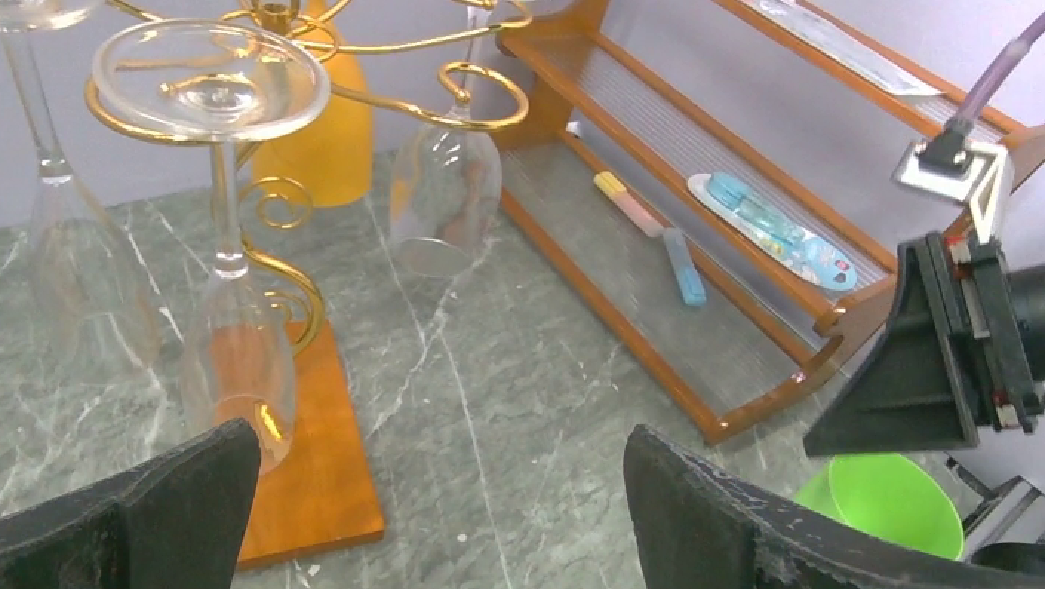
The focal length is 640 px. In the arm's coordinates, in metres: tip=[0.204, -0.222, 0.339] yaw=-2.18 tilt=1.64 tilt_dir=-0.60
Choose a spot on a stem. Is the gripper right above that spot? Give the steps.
Stem: at (20, 52)
Going straight down, the gripper lands: below the image
Gap right in the image: about -0.163 m
Gap up in the image: about 0.155 m
Image right, in the arm's axes = (cos(yaw), sin(yaw)) = (cos(-2.18), sin(-2.18)) = (-0.572, -0.820)
Image up, in the arm's axes = (-sin(yaw), cos(yaw)) = (0.820, -0.572)
Move = gap right * image right + gap up * image up = -0.163 * (-0.572, -0.820) + 0.155 * (0.820, -0.572) = (0.220, 0.045) m
New position = tip + move = (0.204, -0.222) + (0.220, 0.045) = (0.424, -0.177) m
Length of the move = sqrt(0.220^2 + 0.045^2) = 0.225 m
Lined up (within 0.02 m)? 0.225 >= 0.02, so no
